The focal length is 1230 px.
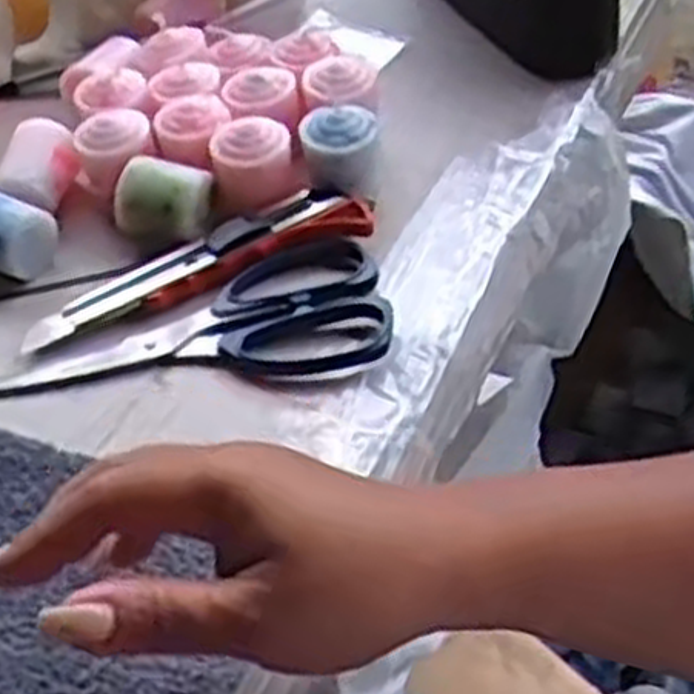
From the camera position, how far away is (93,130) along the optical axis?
60.6 cm

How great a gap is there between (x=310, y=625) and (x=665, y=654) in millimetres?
124

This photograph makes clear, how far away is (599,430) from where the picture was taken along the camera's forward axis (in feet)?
3.349

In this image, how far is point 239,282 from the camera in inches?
22.14

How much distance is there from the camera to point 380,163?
0.627 m

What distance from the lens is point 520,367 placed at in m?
0.688

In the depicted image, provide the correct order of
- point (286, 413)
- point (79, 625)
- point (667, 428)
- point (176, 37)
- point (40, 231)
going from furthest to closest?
point (667, 428)
point (176, 37)
point (40, 231)
point (286, 413)
point (79, 625)

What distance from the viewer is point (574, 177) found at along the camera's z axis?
63.3 cm

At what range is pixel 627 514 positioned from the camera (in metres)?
0.379

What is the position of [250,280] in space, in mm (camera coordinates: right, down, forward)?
(-44, -30, 564)

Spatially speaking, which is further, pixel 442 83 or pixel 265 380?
pixel 442 83

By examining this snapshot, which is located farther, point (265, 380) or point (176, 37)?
point (176, 37)

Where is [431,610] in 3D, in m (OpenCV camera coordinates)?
(0.024, 0.075, 0.355)

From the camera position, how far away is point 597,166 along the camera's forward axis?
0.649 metres

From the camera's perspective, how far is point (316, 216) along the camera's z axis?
581 millimetres

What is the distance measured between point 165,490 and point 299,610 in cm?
5.1

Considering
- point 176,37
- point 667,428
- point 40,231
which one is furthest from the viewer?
point 667,428

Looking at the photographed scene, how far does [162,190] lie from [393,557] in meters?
0.282

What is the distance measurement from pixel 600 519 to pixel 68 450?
0.233 metres

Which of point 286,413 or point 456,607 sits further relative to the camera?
point 286,413

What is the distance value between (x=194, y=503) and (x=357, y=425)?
165 mm

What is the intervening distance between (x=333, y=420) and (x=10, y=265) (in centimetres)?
18.7

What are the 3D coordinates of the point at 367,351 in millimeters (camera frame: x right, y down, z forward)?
(9, 2, 532)
